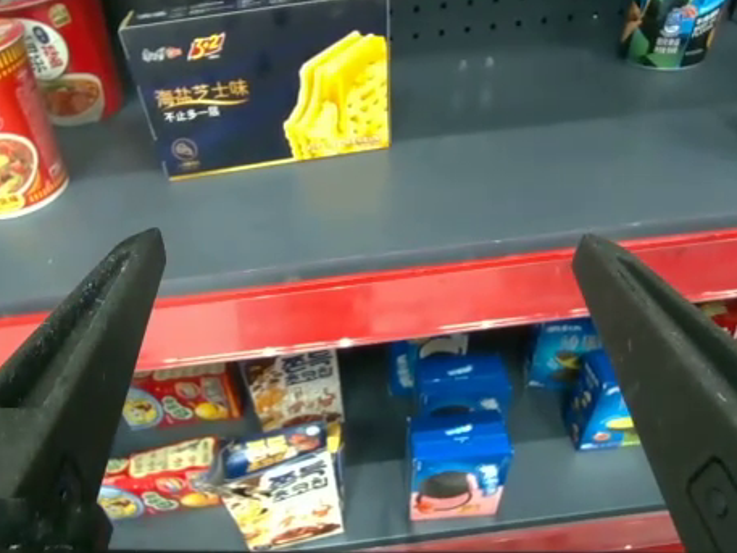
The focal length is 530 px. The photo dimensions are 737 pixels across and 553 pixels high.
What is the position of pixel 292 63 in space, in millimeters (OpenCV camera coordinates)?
(-45, -127, 310)

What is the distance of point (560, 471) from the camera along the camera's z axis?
605 mm

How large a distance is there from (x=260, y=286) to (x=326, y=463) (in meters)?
0.27

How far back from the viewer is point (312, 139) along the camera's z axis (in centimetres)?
34.5

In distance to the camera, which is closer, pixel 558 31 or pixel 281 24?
pixel 281 24

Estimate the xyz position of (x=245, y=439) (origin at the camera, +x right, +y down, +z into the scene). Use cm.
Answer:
(-11.7, 15.5, 49.2)

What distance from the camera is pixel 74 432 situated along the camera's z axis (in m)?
0.08

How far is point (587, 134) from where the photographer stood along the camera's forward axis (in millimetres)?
378

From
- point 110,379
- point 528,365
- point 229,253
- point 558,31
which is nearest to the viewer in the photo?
point 110,379

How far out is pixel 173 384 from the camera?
529 mm

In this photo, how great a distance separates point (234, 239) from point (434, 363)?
339 mm

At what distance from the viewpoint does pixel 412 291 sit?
0.916 feet

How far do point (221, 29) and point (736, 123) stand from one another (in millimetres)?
353

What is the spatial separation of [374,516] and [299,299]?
38.0 centimetres

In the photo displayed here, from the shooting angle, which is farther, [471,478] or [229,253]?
[471,478]

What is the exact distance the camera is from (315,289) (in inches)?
10.65

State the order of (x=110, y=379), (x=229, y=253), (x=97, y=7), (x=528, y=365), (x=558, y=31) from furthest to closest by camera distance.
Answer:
(x=528, y=365), (x=558, y=31), (x=97, y=7), (x=229, y=253), (x=110, y=379)

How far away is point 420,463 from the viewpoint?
0.49 meters

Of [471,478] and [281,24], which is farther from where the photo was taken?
[471,478]

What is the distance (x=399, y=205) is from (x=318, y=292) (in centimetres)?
8.1

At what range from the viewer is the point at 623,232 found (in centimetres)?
30.0

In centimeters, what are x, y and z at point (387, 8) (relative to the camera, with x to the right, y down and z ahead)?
(1.1, -15.5, 30.5)

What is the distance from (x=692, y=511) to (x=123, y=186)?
0.35 metres
